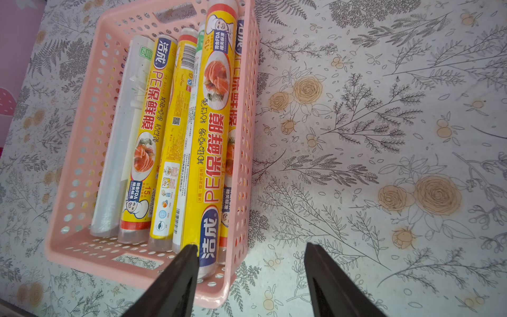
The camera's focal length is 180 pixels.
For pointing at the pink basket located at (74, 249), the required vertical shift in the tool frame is down.
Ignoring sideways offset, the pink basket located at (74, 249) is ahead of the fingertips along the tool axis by 9.2 centimeters.
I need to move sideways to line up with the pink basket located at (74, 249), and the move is 23.0 centimeters to the left.
